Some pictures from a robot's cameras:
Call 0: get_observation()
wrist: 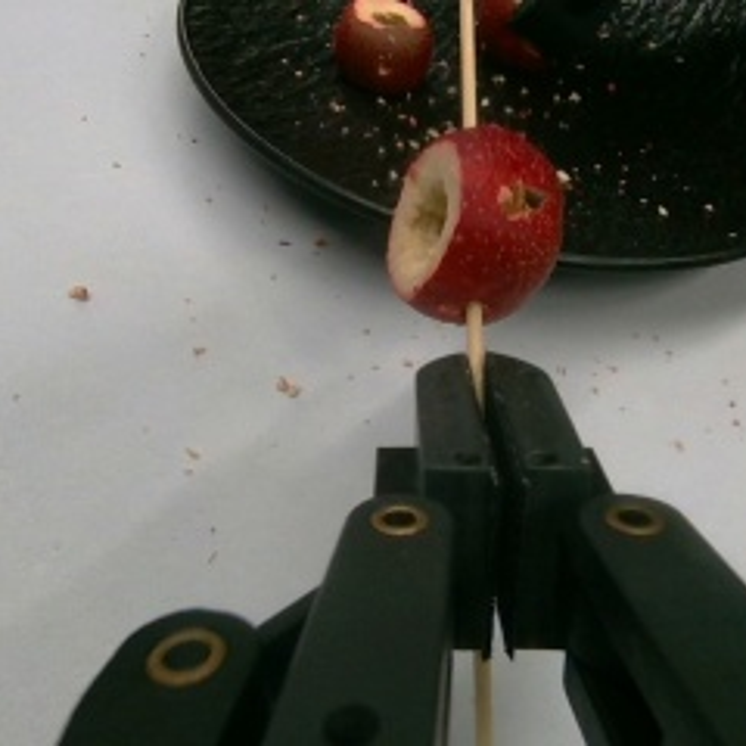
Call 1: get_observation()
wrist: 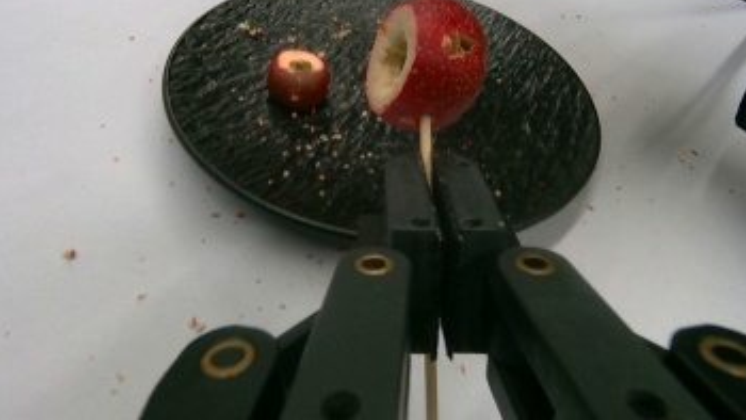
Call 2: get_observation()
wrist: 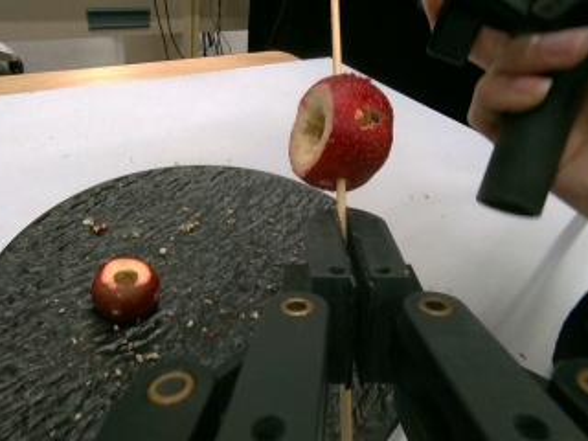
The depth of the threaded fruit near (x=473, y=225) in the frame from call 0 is 8 cm.
